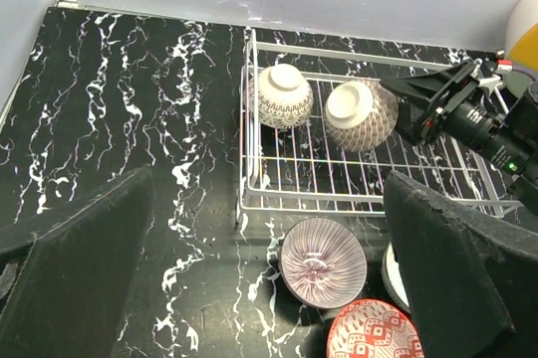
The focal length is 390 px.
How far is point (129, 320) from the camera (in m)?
0.45
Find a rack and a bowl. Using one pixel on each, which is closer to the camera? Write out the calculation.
Rack: pixel (293, 170), depth ≈ 61.6 cm
Bowl: pixel (322, 257), depth ≈ 52.5 cm
Compare the depths: 52.5 < 61.6
Closer: bowl
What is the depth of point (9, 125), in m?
0.56
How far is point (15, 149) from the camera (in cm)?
54.1
